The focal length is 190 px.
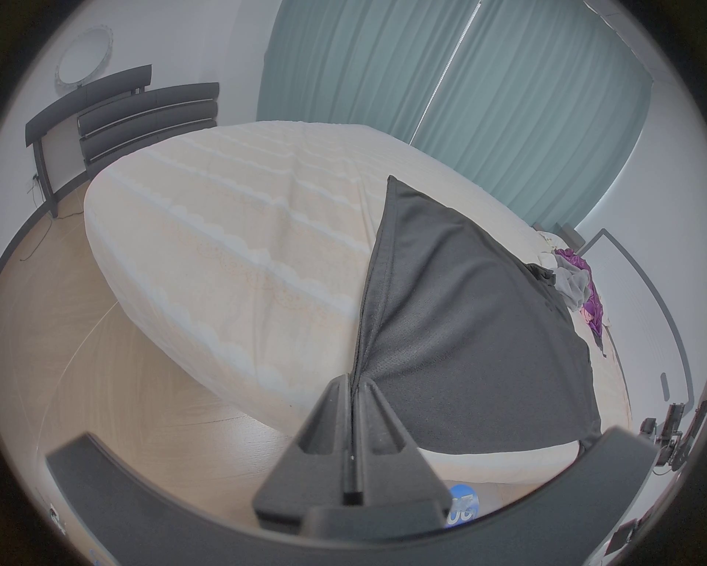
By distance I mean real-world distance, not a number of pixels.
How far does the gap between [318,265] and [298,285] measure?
0.097ft

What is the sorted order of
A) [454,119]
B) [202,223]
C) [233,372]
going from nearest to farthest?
[233,372] < [202,223] < [454,119]

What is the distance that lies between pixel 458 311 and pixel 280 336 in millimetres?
174

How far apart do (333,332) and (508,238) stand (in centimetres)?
63.2

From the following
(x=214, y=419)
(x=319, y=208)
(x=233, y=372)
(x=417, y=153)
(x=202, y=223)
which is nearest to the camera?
(x=233, y=372)

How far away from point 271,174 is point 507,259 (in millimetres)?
450

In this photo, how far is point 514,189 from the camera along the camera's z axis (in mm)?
1172

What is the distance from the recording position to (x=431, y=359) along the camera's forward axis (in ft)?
0.471

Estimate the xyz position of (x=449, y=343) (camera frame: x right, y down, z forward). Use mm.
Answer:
(88, 55, 159)

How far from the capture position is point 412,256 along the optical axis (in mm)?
204

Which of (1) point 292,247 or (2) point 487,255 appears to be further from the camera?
(2) point 487,255

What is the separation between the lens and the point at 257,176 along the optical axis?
0.758 ft

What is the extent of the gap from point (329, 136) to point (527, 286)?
2.172 feet

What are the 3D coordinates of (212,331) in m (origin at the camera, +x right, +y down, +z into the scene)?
(-0.100, 0.034, 0.115)

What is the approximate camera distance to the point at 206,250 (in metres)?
0.140

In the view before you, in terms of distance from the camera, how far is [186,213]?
153 millimetres

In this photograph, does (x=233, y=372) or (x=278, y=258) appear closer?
(x=233, y=372)

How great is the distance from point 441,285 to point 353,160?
0.347 meters

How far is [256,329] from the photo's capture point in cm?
12.2

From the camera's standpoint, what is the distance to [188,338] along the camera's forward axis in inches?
4.46

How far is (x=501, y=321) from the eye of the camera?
8.14 inches

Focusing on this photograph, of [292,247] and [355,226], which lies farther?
[355,226]

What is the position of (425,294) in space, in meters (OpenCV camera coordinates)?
(0.071, 0.012, 0.181)
